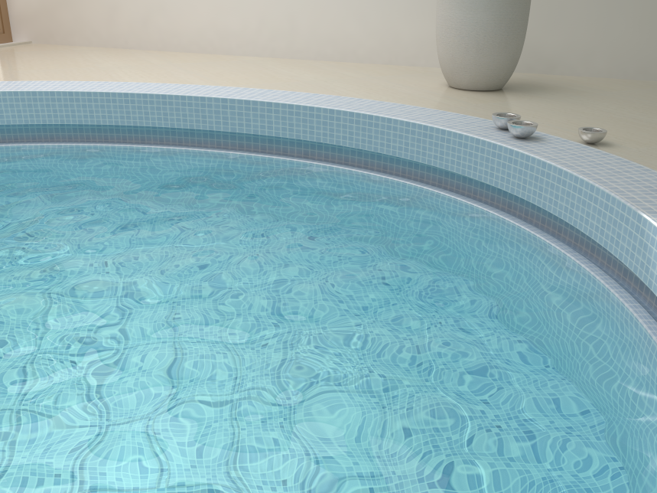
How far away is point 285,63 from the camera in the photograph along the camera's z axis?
19.5 ft

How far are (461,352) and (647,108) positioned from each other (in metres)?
3.07

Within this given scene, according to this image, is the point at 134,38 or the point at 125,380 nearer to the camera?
the point at 125,380

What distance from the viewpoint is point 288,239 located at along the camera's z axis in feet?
9.33

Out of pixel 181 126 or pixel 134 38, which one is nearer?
pixel 181 126

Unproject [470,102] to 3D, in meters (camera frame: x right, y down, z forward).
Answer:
(0.93, -0.95, 4.41)

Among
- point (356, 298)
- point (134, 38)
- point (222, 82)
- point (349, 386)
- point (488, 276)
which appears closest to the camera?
point (349, 386)

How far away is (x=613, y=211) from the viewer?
2380 millimetres

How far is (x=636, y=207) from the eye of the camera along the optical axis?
225 cm

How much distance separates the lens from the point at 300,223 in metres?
3.02

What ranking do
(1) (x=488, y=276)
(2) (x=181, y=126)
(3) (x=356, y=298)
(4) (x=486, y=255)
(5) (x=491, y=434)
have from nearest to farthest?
(5) (x=491, y=434), (3) (x=356, y=298), (1) (x=488, y=276), (4) (x=486, y=255), (2) (x=181, y=126)

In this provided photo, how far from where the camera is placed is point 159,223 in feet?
9.87

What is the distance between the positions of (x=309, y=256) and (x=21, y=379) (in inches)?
45.5

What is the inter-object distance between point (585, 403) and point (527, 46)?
445 centimetres

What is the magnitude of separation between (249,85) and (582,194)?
292 cm

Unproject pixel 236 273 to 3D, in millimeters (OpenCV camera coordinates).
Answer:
(-340, 101, 2532)

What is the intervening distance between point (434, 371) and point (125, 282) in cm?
118

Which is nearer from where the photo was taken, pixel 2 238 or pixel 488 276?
pixel 488 276

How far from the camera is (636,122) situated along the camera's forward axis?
3893 mm

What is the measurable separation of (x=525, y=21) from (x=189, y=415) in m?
3.88

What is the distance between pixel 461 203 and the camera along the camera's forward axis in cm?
331

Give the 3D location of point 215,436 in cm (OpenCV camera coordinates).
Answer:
(-27, 46, 166)

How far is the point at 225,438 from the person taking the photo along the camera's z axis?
1.66 meters
